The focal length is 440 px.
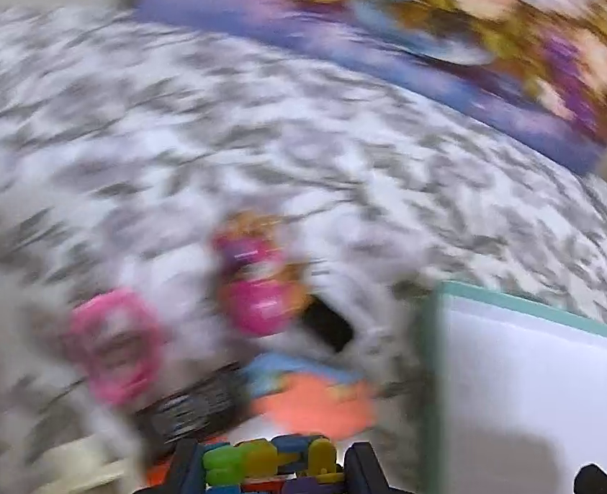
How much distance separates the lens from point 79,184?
288mm

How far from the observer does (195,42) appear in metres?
0.434

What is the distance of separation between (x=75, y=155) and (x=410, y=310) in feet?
0.874

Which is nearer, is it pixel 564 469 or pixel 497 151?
pixel 564 469

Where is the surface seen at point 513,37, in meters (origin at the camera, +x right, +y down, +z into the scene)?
(0.229, -0.240, 0.410)

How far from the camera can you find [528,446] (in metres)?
0.255

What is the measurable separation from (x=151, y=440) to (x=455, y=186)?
329 millimetres

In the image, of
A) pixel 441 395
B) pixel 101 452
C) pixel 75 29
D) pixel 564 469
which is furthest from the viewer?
pixel 75 29

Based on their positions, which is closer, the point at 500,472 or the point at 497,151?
the point at 500,472

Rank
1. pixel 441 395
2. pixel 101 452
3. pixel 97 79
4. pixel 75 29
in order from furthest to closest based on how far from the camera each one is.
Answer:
pixel 75 29 → pixel 97 79 → pixel 441 395 → pixel 101 452

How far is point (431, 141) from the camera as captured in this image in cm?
42.0

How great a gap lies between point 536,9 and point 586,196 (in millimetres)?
237

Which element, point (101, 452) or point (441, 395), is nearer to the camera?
point (101, 452)

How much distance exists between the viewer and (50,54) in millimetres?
379

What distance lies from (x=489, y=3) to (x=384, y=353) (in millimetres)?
384

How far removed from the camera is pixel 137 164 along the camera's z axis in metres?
0.311

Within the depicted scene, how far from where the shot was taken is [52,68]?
365mm

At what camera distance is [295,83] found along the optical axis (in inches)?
16.59

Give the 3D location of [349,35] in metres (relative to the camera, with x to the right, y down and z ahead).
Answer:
(0.053, -0.233, 0.445)

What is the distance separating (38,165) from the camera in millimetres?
278

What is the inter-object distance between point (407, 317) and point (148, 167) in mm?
214

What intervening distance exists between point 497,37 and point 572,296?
0.921 feet

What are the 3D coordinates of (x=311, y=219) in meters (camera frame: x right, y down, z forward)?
(0.006, -0.020, 0.316)
